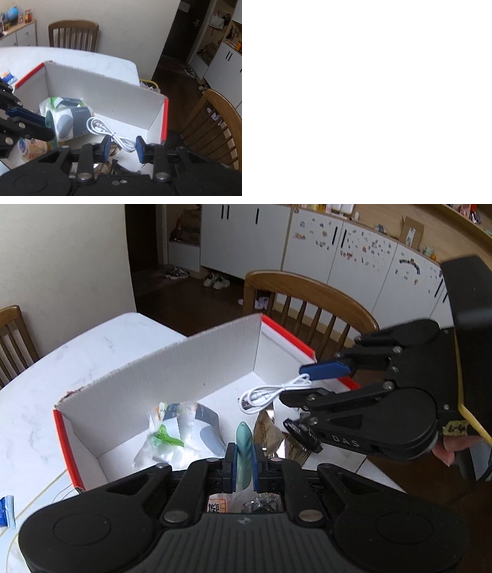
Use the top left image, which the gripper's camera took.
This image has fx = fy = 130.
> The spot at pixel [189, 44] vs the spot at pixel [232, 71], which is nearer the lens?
The spot at pixel [232, 71]
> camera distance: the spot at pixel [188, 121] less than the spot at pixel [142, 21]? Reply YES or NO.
YES
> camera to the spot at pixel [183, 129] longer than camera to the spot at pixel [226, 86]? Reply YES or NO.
NO
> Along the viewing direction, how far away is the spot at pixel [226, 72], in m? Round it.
1.5 m
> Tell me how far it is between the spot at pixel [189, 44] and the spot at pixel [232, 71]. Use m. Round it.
1.4 m
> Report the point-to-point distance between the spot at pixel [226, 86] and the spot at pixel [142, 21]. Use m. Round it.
1.5 m
